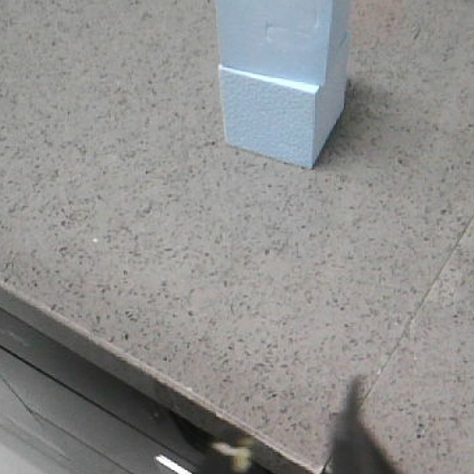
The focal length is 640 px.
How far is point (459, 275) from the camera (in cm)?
35.7
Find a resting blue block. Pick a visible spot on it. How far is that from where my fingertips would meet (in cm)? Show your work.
Where the fingertips would meet: pixel (296, 470), depth ≈ 11.7 cm
Resting blue block: pixel (276, 117), depth ≈ 37.7 cm
Forward = object depth − fingertip depth = 37.7 − 11.7 = 26.0 cm
Right of the fingertips ≈ -0.5 cm
Down from the fingertips ≈ -13.6 cm
Distance = √(forward² + right² + down²) = √(26.0² + (-0.5)² + (-13.6)²) = 29.3 cm
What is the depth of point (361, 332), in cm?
33.6
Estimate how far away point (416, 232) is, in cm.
37.3
